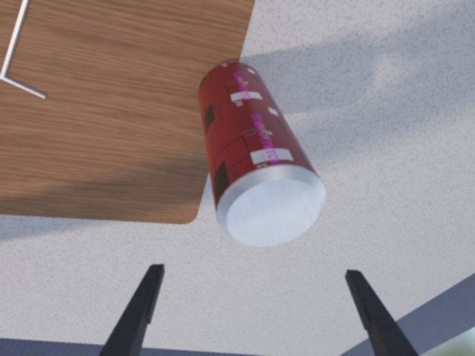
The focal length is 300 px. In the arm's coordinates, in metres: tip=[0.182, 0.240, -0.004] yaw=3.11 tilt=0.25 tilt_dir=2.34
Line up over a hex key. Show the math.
Hex key: at (11, 50)
Going straight down, the gripper lands at: (245, 231)
Error right in the image ≈ -0.131 m
Error up in the image ≈ 0.046 m
Image right, in the arm's axes = (cos(yaw), sin(yaw)) = (cos(3.11), sin(3.11)) = (-1.000, 0.032)
Image up, in the arm's axes = (-sin(yaw), cos(yaw)) = (-0.032, -1.000)
Move = error right · image right + error up · image up = -0.131 · (-1.000, 0.032) + 0.046 · (-0.032, -1.000) = (0.130, -0.050) m
Target = tip + move = (0.182, 0.240) + (0.130, -0.050) = (0.312, 0.190) m
Length of the move = √(0.130² + (-0.050)²) = 0.139 m
Lined up to begin with (within 0.02 m)? 0.139 ≥ 0.02, so no
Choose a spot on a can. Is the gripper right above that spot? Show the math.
Can: at (255, 160)
Going straight down, the gripper lands at: (245, 231)
Error right in the image ≈ 0.005 m
Error up in the image ≈ 0.034 m
Image right, in the arm's axes = (cos(yaw), sin(yaw)) = (cos(3.11), sin(3.11)) = (-1.000, 0.032)
Image up, in the arm's axes = (-sin(yaw), cos(yaw)) = (-0.032, -1.000)
Move = error right · image right + error up · image up = 0.005 · (-1.000, 0.032) + 0.034 · (-0.032, -1.000) = (-0.006, -0.034) m
Target = tip + move = (0.182, 0.240) + (-0.006, -0.034) = (0.176, 0.206) m
Length of the move = √((-0.006)² + (-0.034)²) = 0.035 m
Lined up (within 0.02 m)? 0.035 ≥ 0.02, so no
